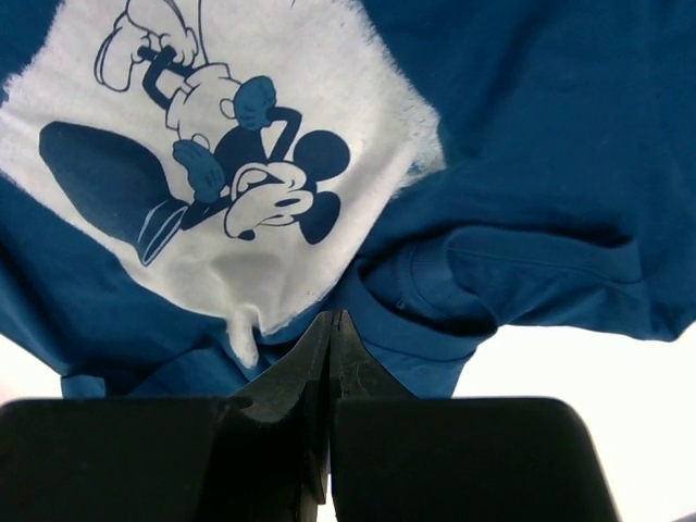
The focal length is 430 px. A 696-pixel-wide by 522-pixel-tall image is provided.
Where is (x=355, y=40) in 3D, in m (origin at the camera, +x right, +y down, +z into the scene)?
(0.002, -0.092, 0.176)

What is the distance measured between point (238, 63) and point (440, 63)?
0.281 ft

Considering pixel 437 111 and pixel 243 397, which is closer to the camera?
pixel 243 397

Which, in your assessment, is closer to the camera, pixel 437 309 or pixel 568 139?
pixel 568 139

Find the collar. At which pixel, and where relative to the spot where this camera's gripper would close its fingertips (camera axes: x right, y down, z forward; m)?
[435, 299], offset (0.049, -0.001, 0.073)

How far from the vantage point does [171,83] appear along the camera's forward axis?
187mm

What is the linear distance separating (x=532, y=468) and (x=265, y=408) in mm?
49

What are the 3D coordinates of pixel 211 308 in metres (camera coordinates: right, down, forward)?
(-0.079, 0.025, 0.244)

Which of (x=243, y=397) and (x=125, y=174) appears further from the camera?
(x=125, y=174)

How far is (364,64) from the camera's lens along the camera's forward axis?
18.0cm

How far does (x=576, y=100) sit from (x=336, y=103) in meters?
0.103

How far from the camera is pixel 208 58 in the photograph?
7.13 inches

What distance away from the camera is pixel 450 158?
0.200 meters

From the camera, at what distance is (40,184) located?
213 mm

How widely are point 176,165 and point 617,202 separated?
210mm

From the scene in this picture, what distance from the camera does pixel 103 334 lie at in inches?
10.21

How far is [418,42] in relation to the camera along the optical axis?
0.575ft

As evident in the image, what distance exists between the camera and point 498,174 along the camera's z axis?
0.202m
